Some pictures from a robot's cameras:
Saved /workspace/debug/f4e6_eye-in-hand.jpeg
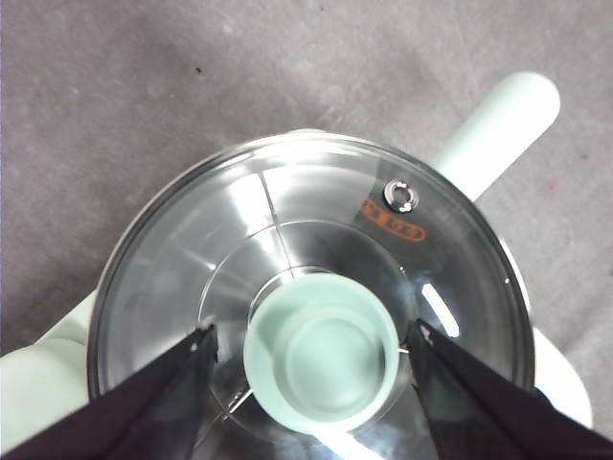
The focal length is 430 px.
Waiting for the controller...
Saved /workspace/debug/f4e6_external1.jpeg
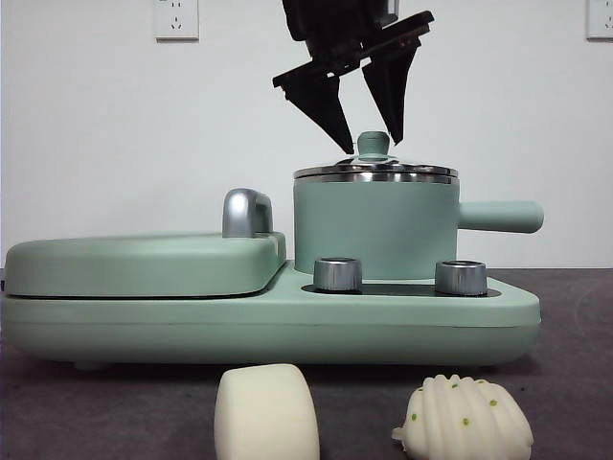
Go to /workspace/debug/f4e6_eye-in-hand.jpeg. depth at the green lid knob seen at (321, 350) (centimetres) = 11
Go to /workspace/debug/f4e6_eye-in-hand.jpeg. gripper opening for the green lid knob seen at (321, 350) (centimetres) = 5
